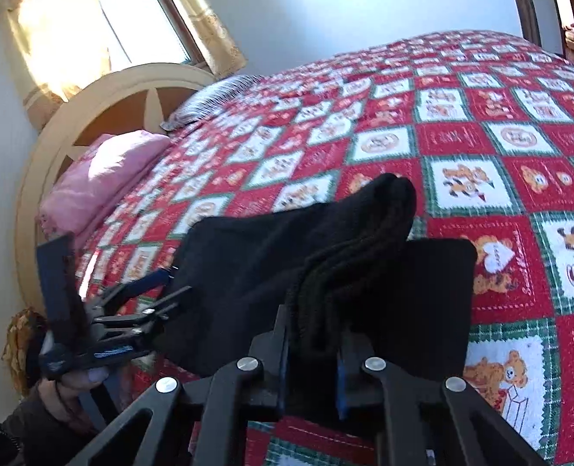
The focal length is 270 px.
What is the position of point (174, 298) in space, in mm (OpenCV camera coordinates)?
(-92, 52, 198)

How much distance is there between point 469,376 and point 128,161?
103.5 centimetres

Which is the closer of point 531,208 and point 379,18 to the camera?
point 531,208

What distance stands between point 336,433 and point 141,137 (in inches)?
44.58

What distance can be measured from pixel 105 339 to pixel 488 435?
0.217 metres

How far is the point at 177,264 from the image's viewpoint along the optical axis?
0.289 m

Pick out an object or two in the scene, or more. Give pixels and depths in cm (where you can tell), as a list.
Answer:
- pink pillow (105, 178): 74.0 cm
- headboard (100, 117): 102.1 cm
- pants (348, 256)

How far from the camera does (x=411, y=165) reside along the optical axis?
0.263 metres

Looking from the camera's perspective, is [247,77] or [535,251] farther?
[247,77]

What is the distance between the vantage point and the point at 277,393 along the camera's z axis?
66mm

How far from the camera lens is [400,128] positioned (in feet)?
1.096

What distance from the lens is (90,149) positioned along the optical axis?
875 mm

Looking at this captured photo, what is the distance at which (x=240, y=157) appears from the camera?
0.508 m

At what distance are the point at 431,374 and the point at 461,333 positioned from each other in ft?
0.100

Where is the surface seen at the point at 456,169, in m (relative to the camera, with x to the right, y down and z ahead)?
(0.173, -0.068, 0.229)

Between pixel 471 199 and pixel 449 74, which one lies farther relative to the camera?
pixel 449 74

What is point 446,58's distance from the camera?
539 mm

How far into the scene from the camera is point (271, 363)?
7.8 cm
